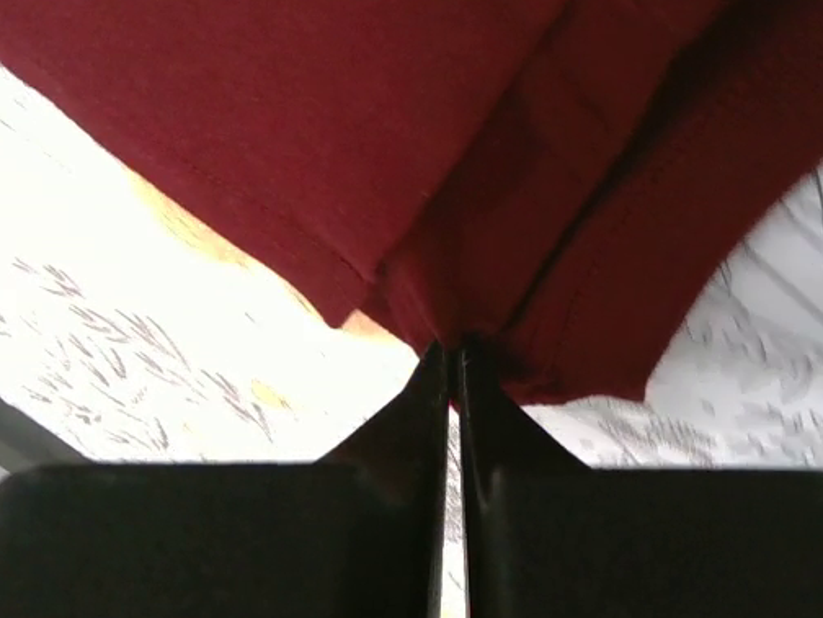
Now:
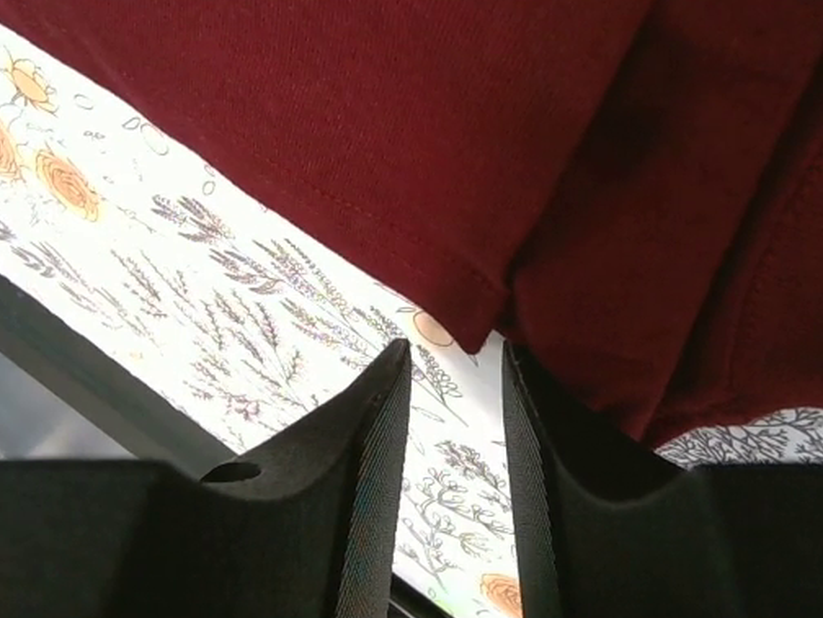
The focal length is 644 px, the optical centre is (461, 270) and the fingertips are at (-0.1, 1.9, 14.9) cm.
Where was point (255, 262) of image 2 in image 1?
[113, 322]
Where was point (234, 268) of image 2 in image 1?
[92, 321]
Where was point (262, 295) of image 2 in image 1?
[117, 343]
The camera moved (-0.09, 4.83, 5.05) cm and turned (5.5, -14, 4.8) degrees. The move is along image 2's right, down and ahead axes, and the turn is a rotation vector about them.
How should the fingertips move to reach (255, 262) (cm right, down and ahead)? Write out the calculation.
Same point in image 1: (113, 322)
Lens distortion: small
Without the rotation = (113, 322) rotated by (-5.5, 14, -4.8) degrees = (300, 398)
Parallax in y = 398 - 262 = 136 px
Pixels from centre = 398 - 270 = 128 px
Depth = (focal length * move down - pixels from centre * move ahead) / parallax = (644 * 4.83 - 128 * 5.05) / 136 = (3110.52 - 646.4) / 136 = 2464.12 / 136 = 18.1 cm
Right of the camera = (x - centre x) * depth / focal length = (255 - 461) * 18.1 / 644 = -5.8 cm
Down from the camera = (y - centre y) * depth / focal length = (262 - 270) * 18.1 / 644 = -0.2 cm
From the fingertips = (right, down, depth) - fingertips = (-5.8, -0.2, 18.1) - (-0.1, 1.9, 14.9) = (-5.7, -2.1, 3.2) cm
Between the fingers? no
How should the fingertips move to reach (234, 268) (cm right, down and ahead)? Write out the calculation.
Same point in image 1: (92, 321)
Lens distortion: small
Without the rotation = (92, 321) rotated by (-5.5, 14, -4.8) degrees = (282, 398)
Parallax in y = 398 - 268 = 130 px
Pixels from centre = 398 - 270 = 128 px
Depth = (focal length * move down - pixels from centre * move ahead) / parallax = (644 * 4.83 - 128 * 5.05) / 130 = (3110.52 - 646.4) / 130 = 2464.12 / 130 = 19.0 cm
Right of the camera = (x - centre x) * depth / focal length = (234 - 461) * 19.0 / 644 = -6.7 cm
Down from the camera = (y - centre y) * depth / focal length = (268 - 270) * 19.0 / 644 = -0.1 cm
From the fingertips = (right, down, depth) - fingertips = (-6.7, -0.1, 19.0) - (-0.1, 1.9, 14.9) = (-6.6, -2.0, 4.1) cm
Between the fingers? no
